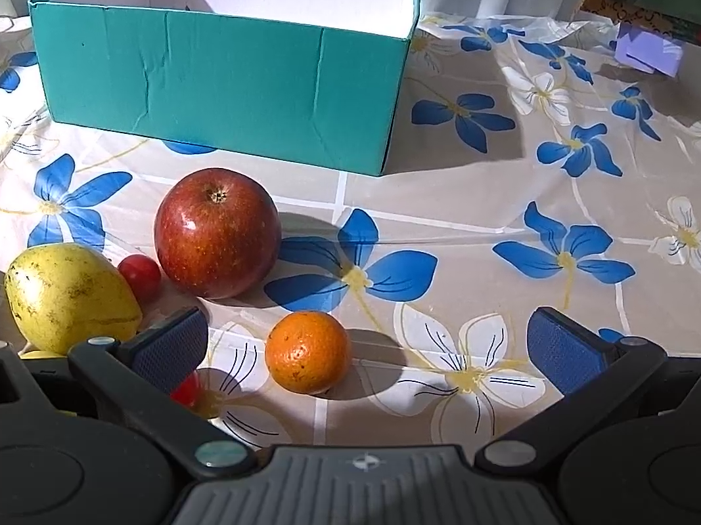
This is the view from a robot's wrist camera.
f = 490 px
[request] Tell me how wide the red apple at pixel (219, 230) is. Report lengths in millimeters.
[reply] 68
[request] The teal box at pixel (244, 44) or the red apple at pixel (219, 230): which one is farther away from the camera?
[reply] teal box
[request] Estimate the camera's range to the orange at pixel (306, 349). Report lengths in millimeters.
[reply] 209
